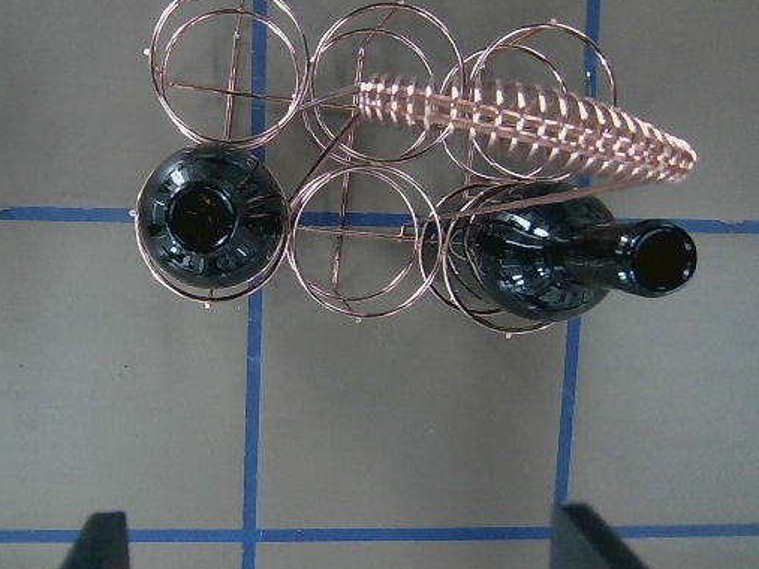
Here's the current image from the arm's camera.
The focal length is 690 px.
the bottle at (x=544, y=259) sideways distance from gripper:
11.1 centimetres to the right
Wrist camera up/down from the tool axis toward the bottle at (x=544, y=259):
up
jaw tips to the bottle at (x=544, y=259) forward along the tool axis:
17.2 centimetres
